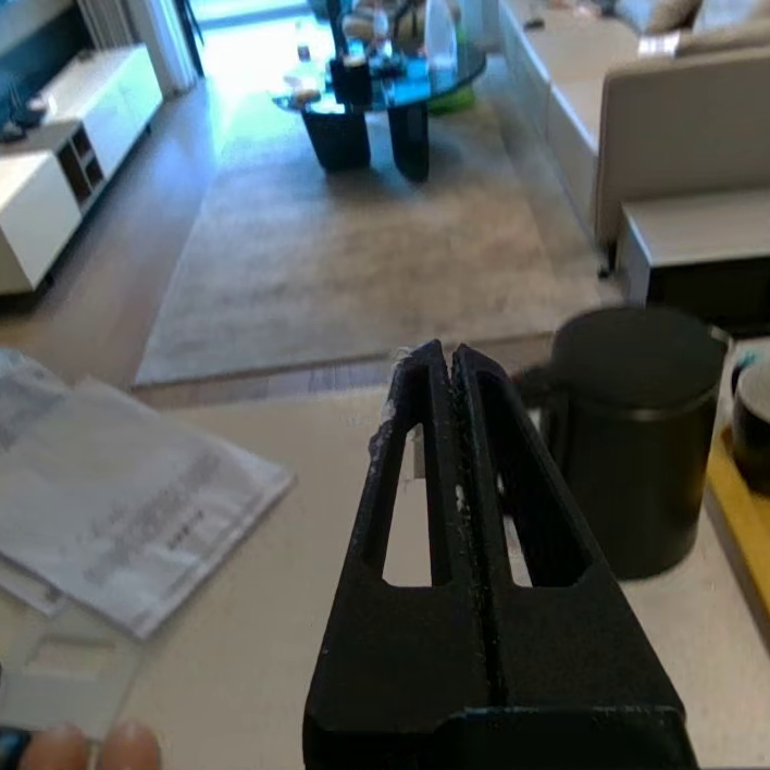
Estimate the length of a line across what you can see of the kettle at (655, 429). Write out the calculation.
Physical size ≈ 17.9 cm
Edges: (595, 311), (699, 513)
Apparent size = sqrt((699 - 595)^2 + (513 - 311)^2) = 227 px
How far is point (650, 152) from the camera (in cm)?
193.2
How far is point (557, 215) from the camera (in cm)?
252.5
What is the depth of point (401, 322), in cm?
216.7
